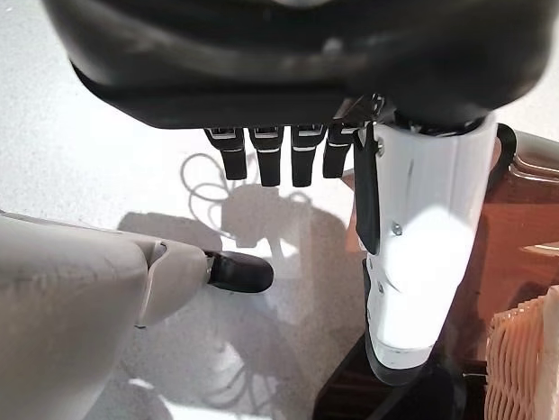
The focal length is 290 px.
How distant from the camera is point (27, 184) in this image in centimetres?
46.4

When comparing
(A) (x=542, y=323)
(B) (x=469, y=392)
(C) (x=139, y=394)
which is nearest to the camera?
(A) (x=542, y=323)

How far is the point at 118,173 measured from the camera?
1.608 ft

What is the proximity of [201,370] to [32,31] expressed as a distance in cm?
63.5

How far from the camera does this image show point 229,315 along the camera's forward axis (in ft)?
1.62

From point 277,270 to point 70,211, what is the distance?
348mm

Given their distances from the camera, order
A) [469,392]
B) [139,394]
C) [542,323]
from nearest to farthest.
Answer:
1. [542,323]
2. [469,392]
3. [139,394]

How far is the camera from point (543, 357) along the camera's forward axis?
126 mm

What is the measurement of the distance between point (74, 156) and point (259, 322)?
1.347 feet

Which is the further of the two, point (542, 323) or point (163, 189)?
point (163, 189)

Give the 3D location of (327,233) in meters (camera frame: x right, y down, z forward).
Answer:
(0.091, 0.045, 0.549)

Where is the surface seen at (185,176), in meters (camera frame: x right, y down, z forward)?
(-0.162, -0.059, 0.510)

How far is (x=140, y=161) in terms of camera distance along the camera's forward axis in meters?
0.50

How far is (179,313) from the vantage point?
479mm

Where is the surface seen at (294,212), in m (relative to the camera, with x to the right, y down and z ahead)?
(0.029, 0.004, 0.542)

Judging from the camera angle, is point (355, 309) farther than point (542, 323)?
Yes

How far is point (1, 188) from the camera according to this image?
0.46m

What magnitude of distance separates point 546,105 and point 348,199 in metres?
0.48

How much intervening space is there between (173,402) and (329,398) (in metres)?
0.24

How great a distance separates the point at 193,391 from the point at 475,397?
1.365 feet

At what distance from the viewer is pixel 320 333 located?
52.1cm

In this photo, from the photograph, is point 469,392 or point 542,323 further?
point 469,392

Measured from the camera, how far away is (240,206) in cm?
52.2
